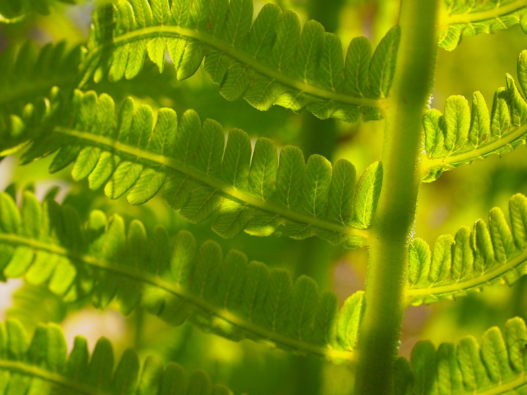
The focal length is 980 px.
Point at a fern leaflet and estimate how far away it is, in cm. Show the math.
Location: (209, 169)
Edges: (48, 130), (372, 214)
Span in pixels = sqrt((372 - 48)**2 + (214 - 130)**2) = 335 px
Real span ~ 6.8 cm
Depth = focal length * real span / span in pixels = 980 * 6.8 / 335 = 19.9 cm
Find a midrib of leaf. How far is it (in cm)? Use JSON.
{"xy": [178, 293], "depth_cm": 20.8}
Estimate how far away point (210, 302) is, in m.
0.206
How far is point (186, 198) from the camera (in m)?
0.199
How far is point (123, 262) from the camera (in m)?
0.214
